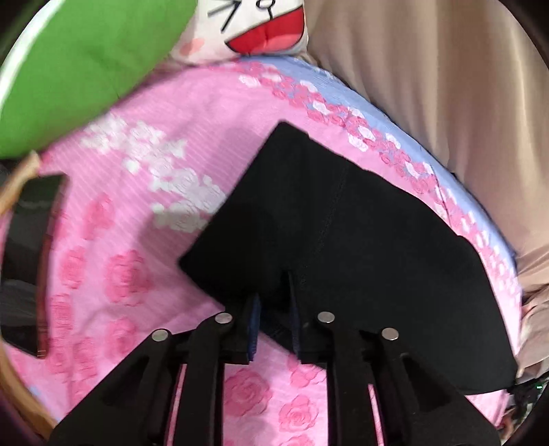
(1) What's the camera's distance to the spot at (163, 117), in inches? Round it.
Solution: Measured from the camera, the spot at (163, 117) is 7 inches away.
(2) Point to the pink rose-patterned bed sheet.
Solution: (130, 212)
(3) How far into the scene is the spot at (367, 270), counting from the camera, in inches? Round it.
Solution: The spot at (367, 270) is at a depth of 6 inches.
